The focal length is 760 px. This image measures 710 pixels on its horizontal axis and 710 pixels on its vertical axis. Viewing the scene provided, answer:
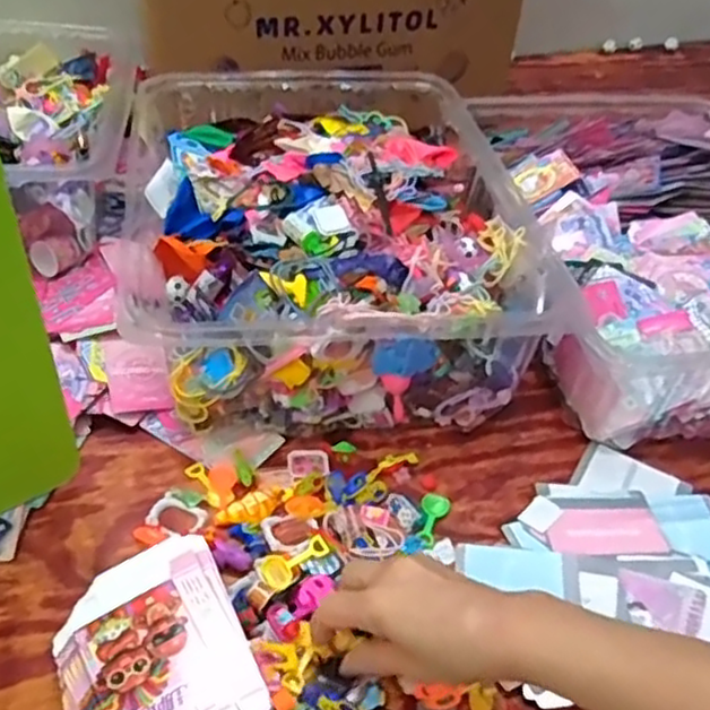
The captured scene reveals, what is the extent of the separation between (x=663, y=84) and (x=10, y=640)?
128.4cm

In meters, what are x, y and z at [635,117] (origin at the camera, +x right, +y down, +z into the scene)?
(0.328, -0.278, 0.913)

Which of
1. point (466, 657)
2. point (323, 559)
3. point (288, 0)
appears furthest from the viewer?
point (288, 0)

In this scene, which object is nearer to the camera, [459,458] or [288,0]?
[459,458]

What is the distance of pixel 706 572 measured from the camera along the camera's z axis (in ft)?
1.830

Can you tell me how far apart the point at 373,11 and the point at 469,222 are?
416mm

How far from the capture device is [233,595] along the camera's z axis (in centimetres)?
53.1

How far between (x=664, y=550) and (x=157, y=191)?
0.504m

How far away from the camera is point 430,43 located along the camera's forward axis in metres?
1.024

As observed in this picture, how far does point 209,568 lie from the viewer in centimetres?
48.3

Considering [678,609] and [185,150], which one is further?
[185,150]

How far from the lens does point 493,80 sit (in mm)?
1078

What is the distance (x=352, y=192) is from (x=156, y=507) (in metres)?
0.313

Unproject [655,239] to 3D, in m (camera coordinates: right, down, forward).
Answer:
(0.282, -0.109, 0.733)

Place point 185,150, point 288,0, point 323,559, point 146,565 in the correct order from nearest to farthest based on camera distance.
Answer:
point 146,565, point 323,559, point 185,150, point 288,0

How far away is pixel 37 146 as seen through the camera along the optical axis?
2.572ft

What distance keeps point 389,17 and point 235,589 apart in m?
0.759

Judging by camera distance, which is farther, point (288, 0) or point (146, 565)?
point (288, 0)

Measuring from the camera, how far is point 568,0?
4.646 ft

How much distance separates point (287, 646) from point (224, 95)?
60.6 cm

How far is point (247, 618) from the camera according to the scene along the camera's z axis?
1.684 feet

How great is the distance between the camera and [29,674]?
481 mm

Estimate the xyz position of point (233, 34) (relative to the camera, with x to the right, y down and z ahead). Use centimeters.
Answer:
(-15.0, -39.5, 94.2)
